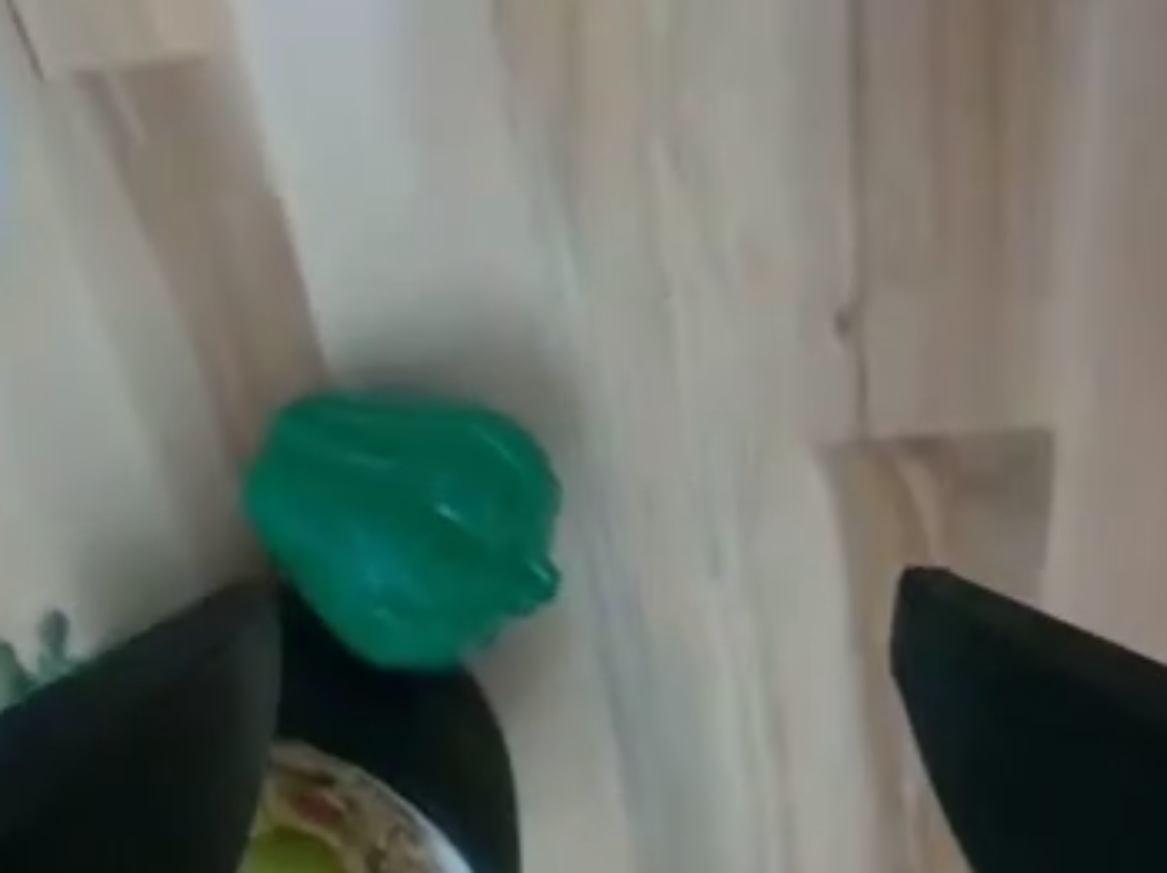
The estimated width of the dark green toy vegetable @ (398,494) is 5.2 cm.
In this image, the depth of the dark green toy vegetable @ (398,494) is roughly 18.1 cm.
